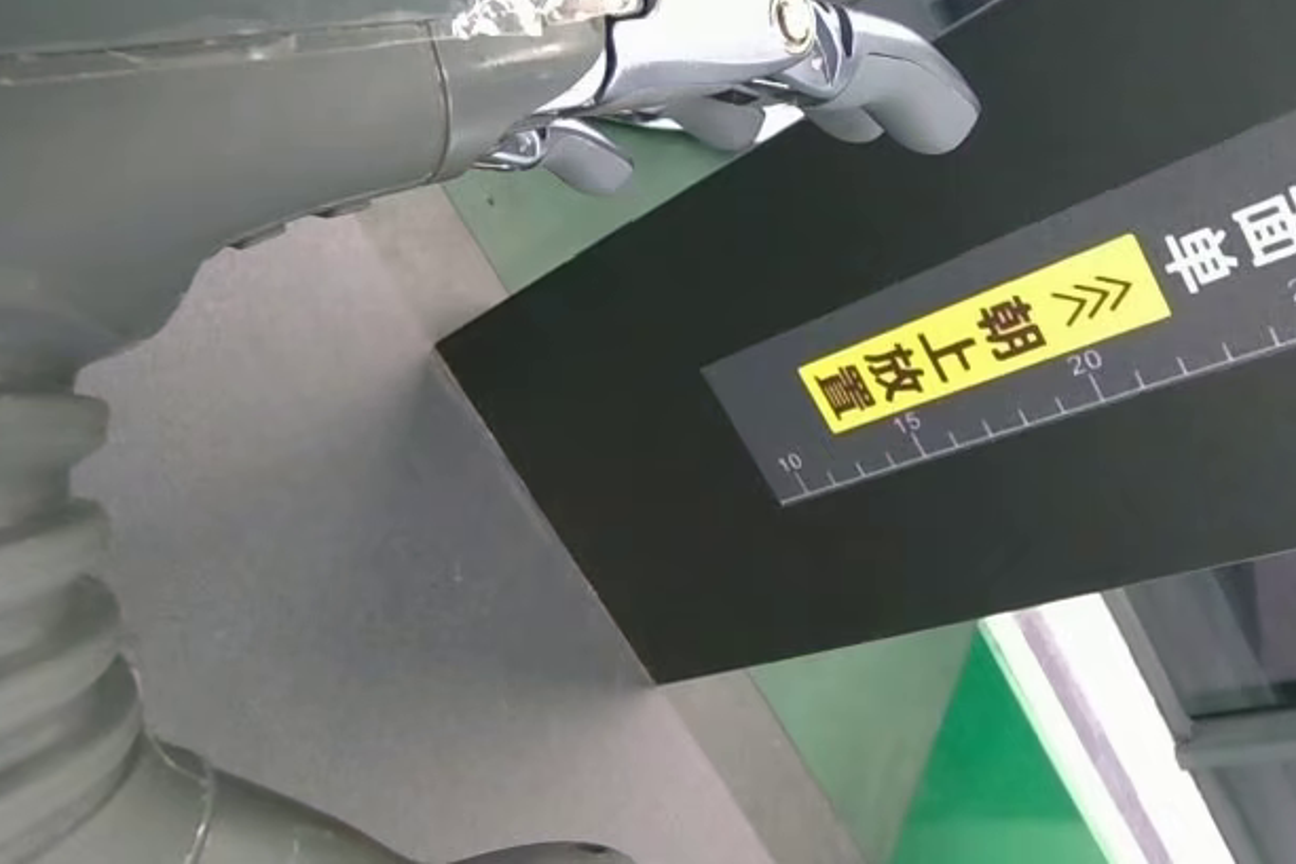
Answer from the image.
For a 3 centimetres opening, is the yellow label at column 1087, row 298 narrow enough?
Yep.
How long is it, the yellow label at column 1087, row 298? (Unit: cm) A rough figure will do. Reply in plain English.
A ruler laid along the yellow label at column 1087, row 298 would read about 8 centimetres.
